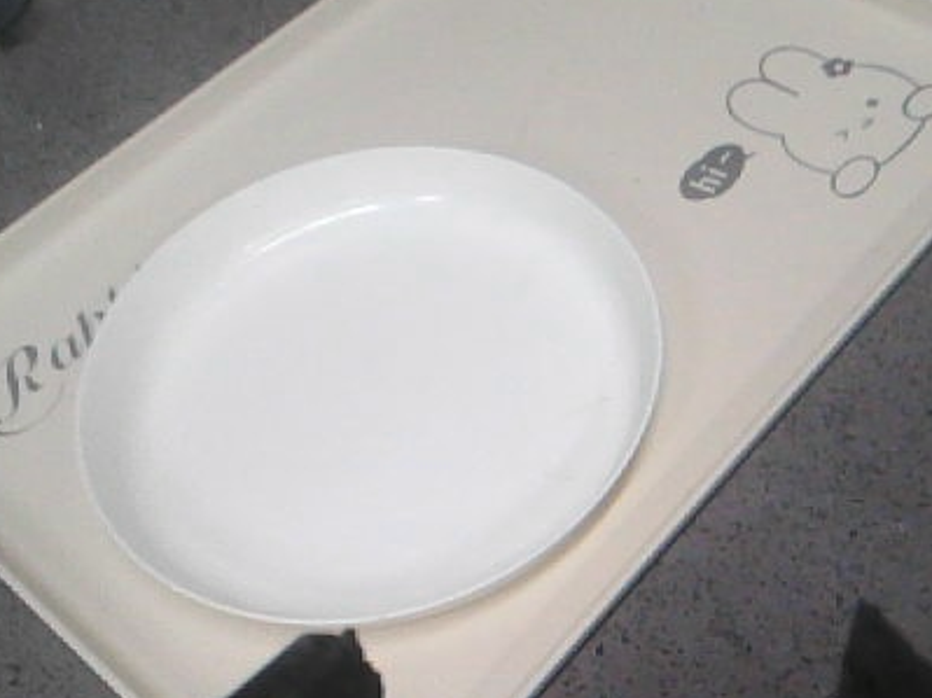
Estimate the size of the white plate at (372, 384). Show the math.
True size ~ 18.1 cm
Opposite edges: (82, 386), (657, 386)
Apparent size = 657 - 82 = 575 px
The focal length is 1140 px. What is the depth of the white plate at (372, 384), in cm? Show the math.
Depth = focal length * true size / apparent size = 1140 * 18.1 / 575 = 35.9 cm
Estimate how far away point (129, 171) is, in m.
0.44
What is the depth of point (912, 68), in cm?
44.0
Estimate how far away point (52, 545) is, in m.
0.35
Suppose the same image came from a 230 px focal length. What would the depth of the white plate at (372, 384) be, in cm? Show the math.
Depth = focal length * true size / apparent size = 230 * 18.1 / 575 = 7.2 cm
